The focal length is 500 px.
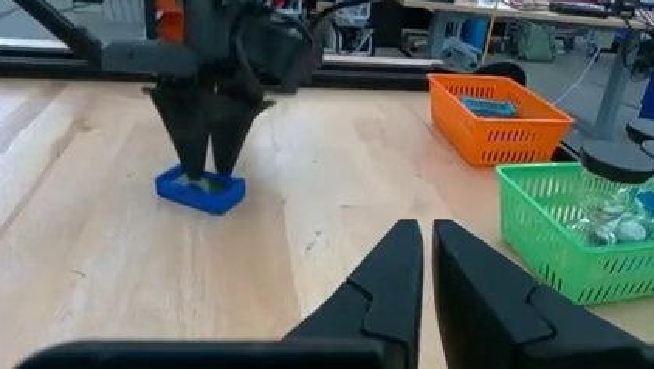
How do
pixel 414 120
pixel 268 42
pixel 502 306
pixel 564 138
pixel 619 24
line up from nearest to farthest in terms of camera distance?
pixel 502 306 → pixel 268 42 → pixel 564 138 → pixel 414 120 → pixel 619 24

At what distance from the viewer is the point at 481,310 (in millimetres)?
71

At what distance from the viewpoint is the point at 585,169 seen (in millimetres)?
312

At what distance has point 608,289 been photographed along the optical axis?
31.7cm

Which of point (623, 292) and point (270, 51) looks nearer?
point (623, 292)

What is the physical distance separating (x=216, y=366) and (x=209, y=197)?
37.6cm

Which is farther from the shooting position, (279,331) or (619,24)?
(619,24)

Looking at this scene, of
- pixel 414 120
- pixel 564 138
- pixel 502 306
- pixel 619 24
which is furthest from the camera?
pixel 619 24

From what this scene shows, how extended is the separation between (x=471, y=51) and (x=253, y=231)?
317.6cm

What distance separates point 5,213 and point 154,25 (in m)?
2.390

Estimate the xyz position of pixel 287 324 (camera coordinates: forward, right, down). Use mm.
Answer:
(303, -22, 81)

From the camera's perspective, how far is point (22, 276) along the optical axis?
0.330 meters

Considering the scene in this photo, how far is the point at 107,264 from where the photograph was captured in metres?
0.344

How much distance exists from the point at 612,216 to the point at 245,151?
0.330 m

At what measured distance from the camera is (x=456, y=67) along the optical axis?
0.758 meters

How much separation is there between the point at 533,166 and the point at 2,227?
38.9 centimetres

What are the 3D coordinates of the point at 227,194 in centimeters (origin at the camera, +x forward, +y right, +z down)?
(40.8, -7.7, 0.7)

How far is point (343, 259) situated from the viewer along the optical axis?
35.9 centimetres

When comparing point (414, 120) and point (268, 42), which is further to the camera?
point (414, 120)

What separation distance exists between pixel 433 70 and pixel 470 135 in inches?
11.43

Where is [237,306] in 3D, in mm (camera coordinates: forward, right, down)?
(314, -52, 73)

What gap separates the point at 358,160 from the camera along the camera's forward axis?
501mm

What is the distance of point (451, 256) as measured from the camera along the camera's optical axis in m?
0.086
